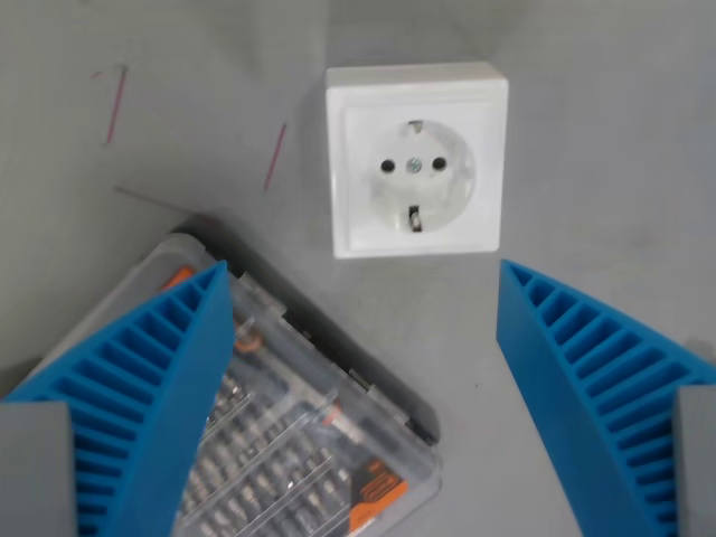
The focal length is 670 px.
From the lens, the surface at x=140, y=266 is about 28.5 cm away.
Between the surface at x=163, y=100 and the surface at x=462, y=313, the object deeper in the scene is the surface at x=462, y=313.
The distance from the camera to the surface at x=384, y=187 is 25.0 cm.
